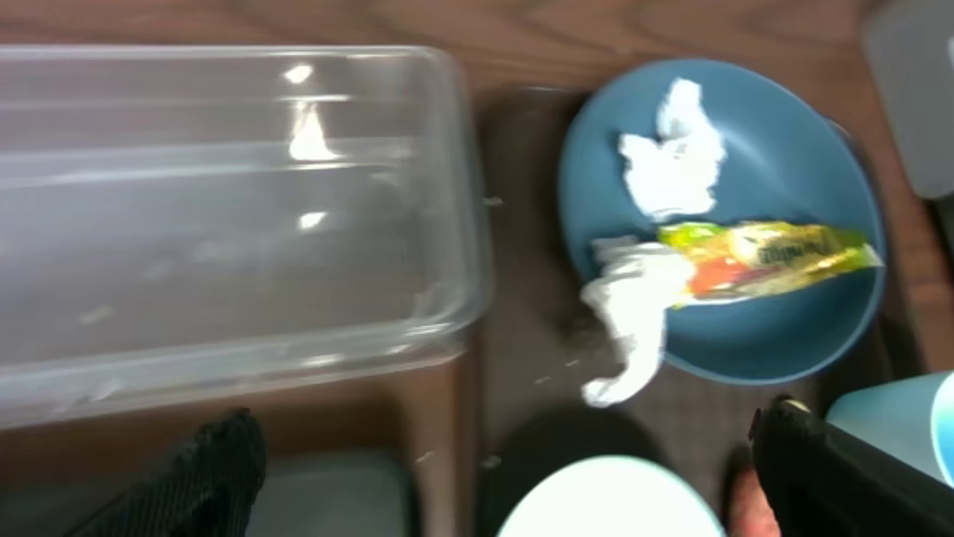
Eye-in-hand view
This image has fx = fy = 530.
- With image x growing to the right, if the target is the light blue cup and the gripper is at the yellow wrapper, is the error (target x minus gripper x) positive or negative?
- positive
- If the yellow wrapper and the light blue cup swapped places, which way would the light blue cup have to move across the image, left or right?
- left
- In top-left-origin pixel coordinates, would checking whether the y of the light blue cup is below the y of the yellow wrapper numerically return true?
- no
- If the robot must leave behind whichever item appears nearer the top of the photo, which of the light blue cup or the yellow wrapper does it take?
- the light blue cup
